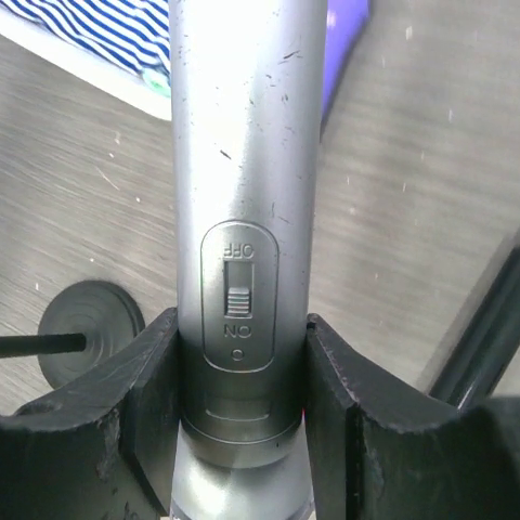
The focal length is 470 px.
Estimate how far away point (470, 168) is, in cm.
33.9
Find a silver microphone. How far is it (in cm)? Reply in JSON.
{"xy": [248, 163], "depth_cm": 9.8}
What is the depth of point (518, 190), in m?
0.327
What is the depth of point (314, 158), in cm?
10.6
